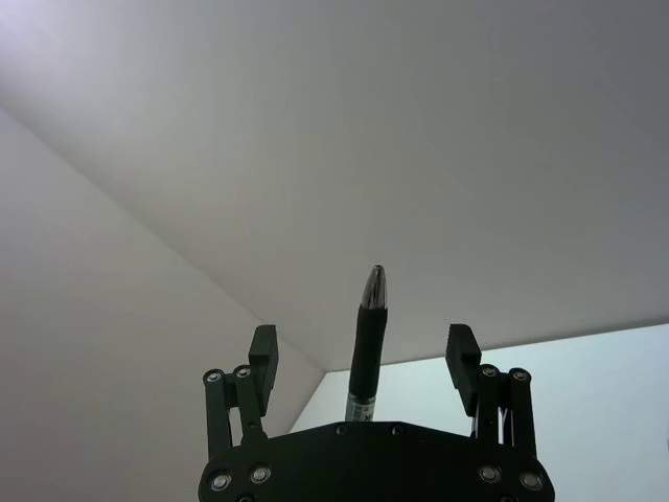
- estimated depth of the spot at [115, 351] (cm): 74
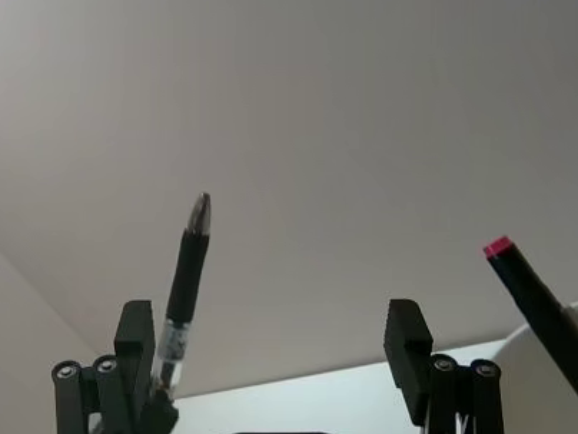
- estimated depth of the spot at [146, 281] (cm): 72
